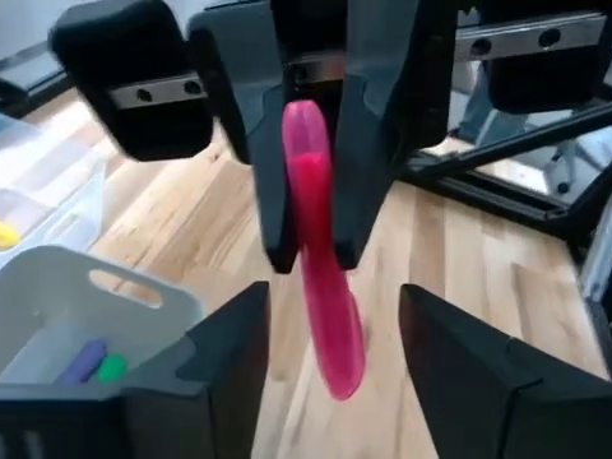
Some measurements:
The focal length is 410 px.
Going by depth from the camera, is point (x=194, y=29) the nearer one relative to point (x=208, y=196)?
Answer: Yes
